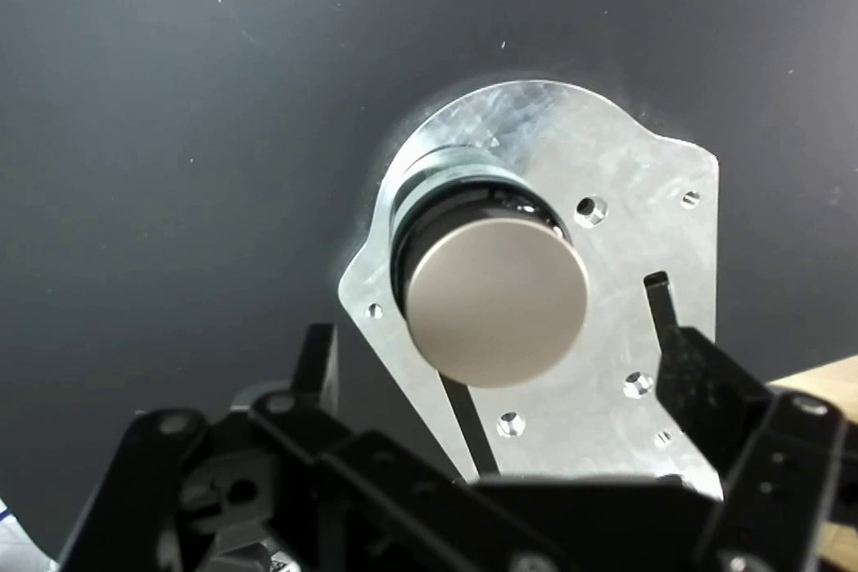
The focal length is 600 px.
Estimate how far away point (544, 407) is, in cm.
32.7
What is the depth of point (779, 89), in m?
0.288
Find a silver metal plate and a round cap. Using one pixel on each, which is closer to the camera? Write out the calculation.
Silver metal plate: at (580, 152), depth ~ 27.7 cm
Round cap: at (497, 278), depth ~ 17.0 cm
Compare the depths: 17.0 < 27.7
Answer: round cap
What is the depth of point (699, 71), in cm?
28.5
